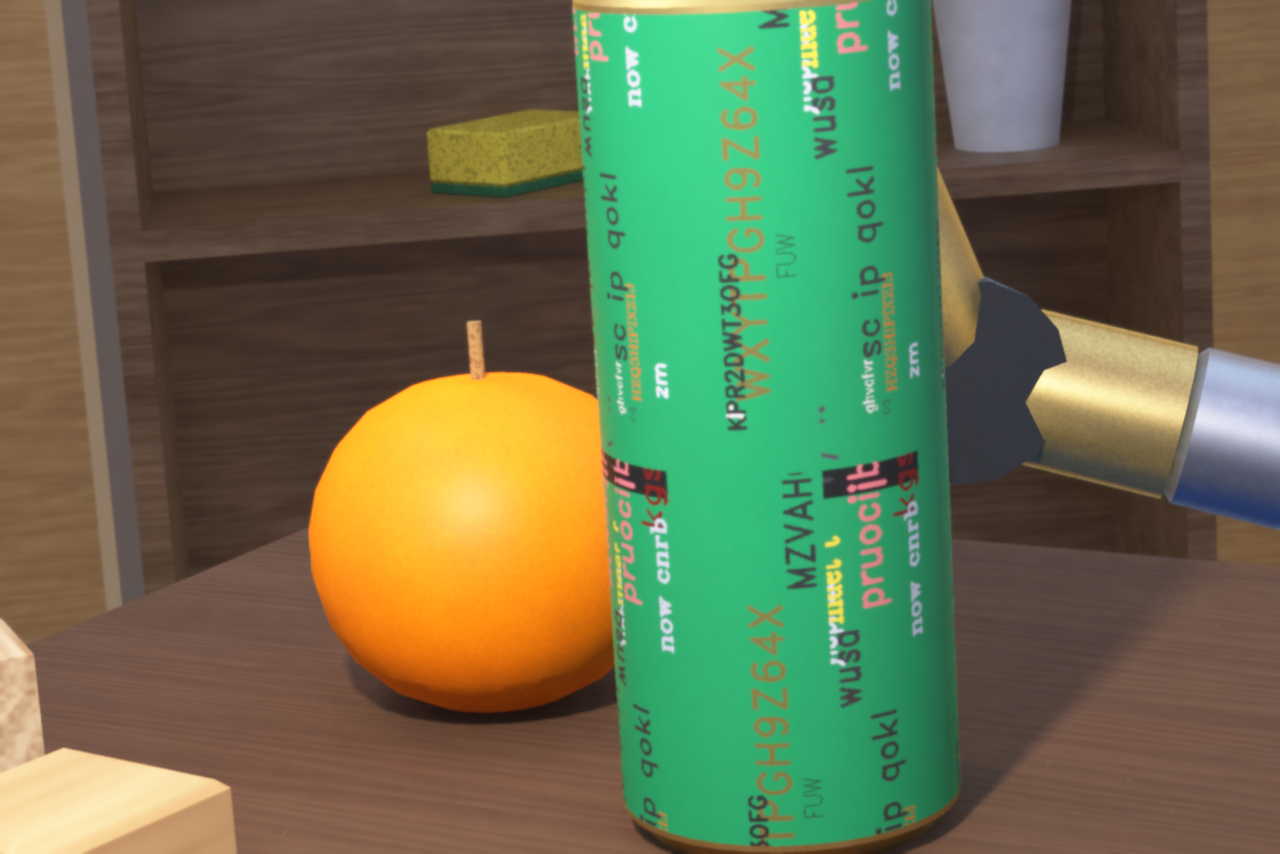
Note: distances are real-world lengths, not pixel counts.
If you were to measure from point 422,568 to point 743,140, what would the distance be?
0.116 meters

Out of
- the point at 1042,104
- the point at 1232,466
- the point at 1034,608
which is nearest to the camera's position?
the point at 1034,608

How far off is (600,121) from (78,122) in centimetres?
151.6

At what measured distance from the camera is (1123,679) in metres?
0.533

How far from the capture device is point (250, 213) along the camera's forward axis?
1.642 meters

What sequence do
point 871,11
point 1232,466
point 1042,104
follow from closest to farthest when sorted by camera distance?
point 871,11 → point 1232,466 → point 1042,104

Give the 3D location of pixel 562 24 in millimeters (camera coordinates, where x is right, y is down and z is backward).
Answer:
(-45, -236, -1763)

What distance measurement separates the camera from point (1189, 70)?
5.423 feet

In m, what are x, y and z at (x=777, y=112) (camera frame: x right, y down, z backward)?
(0.019, -0.044, -0.425)

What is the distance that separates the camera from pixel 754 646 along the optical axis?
443 millimetres

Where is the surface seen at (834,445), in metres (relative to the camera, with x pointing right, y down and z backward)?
(0.028, 0.003, -0.437)

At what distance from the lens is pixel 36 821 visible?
0.398m

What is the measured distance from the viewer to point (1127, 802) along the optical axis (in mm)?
473

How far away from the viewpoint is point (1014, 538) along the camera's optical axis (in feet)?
6.112

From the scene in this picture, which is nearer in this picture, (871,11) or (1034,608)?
(871,11)

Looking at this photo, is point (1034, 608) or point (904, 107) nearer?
point (904, 107)

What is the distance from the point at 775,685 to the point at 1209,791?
0.260 ft

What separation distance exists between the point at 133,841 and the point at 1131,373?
480 mm

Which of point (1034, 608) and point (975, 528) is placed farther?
point (975, 528)

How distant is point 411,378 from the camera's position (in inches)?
70.76

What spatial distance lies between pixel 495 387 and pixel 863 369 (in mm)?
106

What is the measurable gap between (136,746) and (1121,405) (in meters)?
0.373

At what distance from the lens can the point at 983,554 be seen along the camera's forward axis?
61.9cm
